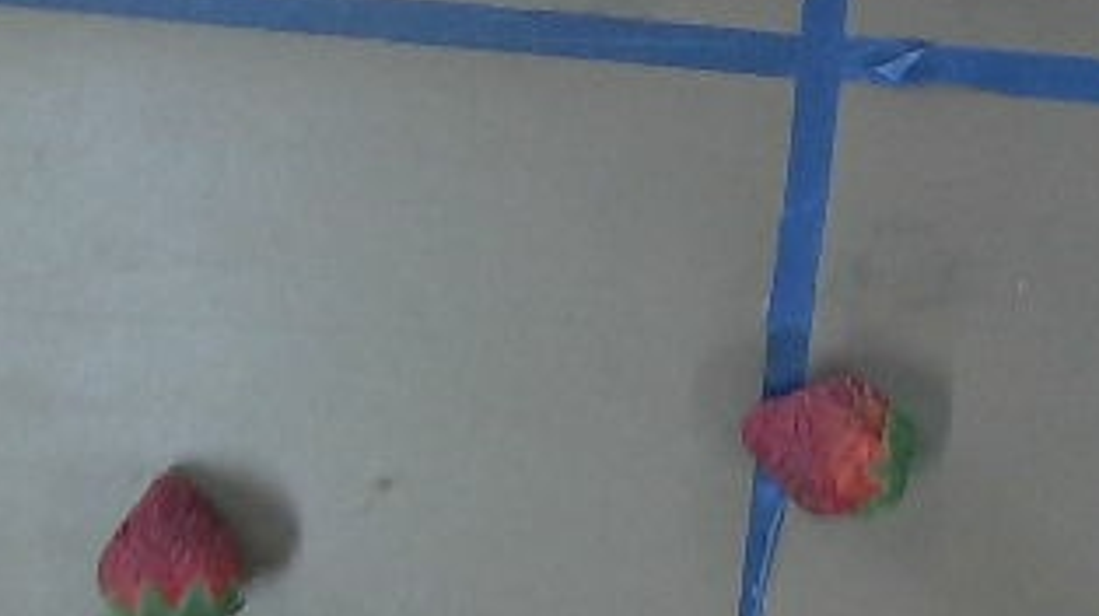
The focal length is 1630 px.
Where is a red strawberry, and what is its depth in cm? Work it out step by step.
Location: (831, 442)
Edge pixels: (788, 396), (890, 498)
Size in the image = √((890 − 788)² + (498 − 396)²) = 144 px
Physical size ≈ 3.2 cm
Distance = focal length × physical size ÷ size in the image = 1630 × 3.2 ÷ 144 = 36.2 cm
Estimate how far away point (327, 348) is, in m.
0.381
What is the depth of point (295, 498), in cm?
39.1
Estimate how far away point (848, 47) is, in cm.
36.4
